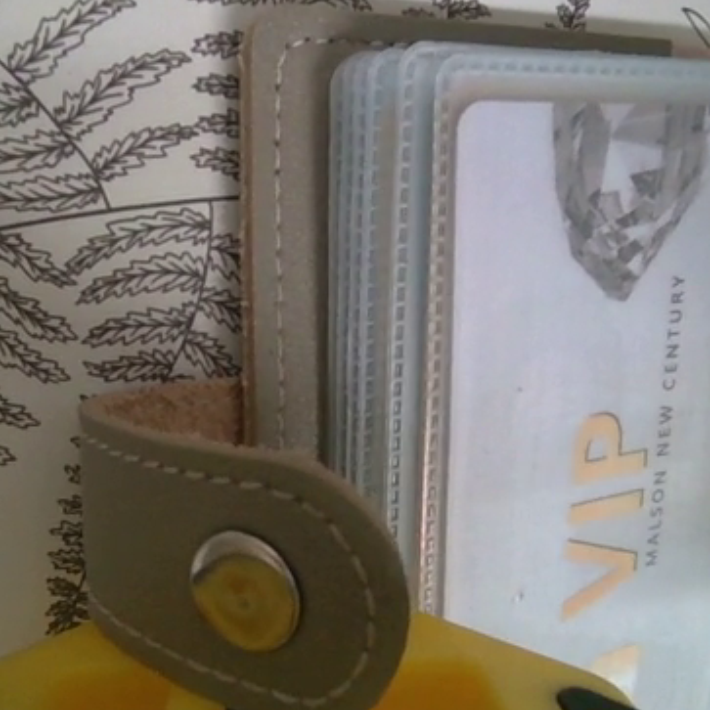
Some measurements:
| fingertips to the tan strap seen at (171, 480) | Left by 0.008 metres / up by 0.033 metres / back by 0.018 metres. |
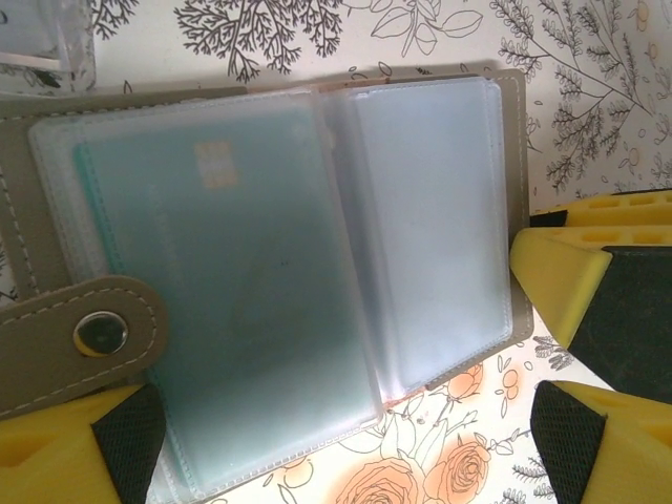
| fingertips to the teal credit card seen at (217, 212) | Left by 0.030 metres / up by 0.039 metres / forward by 0.019 metres. |
